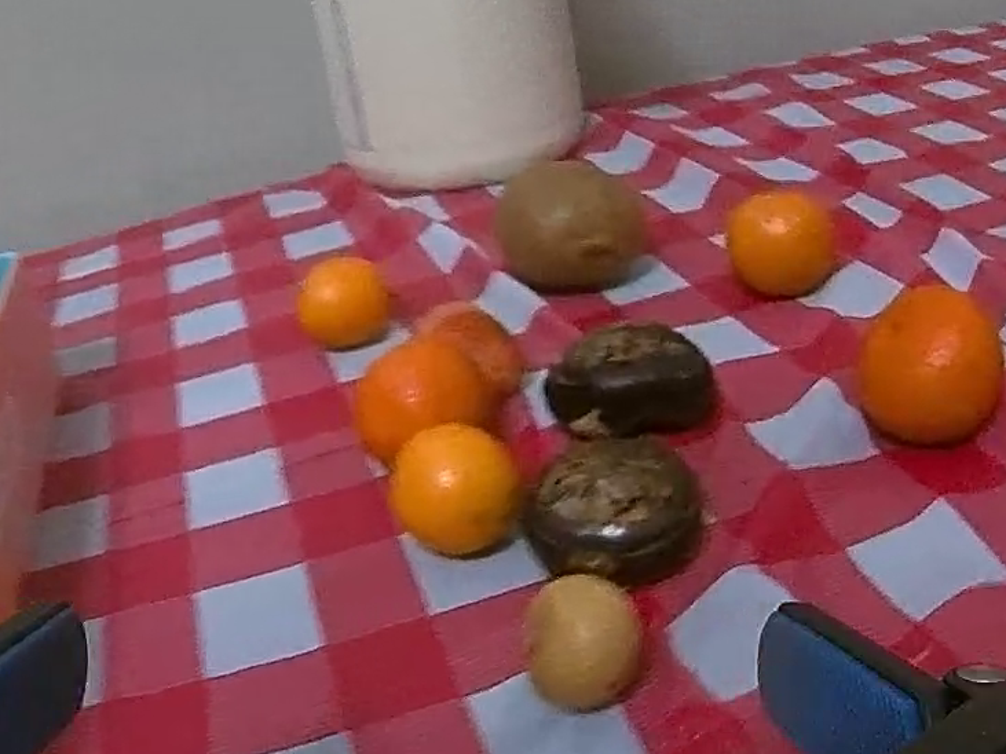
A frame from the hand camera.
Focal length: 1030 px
Width across the brown kiwi @ (567, 222), please. Answer: 54 mm
Which has more distance from the camera: the small round tan fruit @ (582, 625) or the dark wrinkled fruit @ (629, 376)? Answer: The dark wrinkled fruit
Does the small round tan fruit @ (582, 625) surpass 9 mm in width? Answer: Yes
